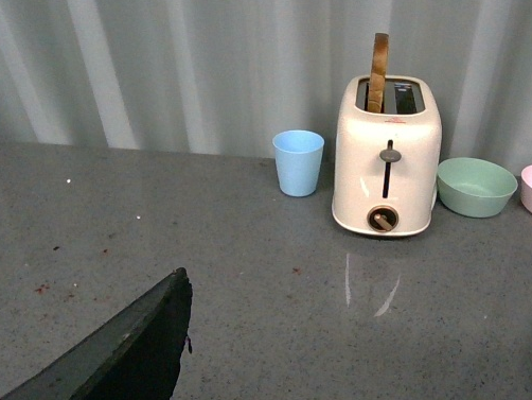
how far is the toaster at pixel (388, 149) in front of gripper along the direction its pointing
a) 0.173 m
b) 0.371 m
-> b
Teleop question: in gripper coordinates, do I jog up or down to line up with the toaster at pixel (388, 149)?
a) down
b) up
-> a
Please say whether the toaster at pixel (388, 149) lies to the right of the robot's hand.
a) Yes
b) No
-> a
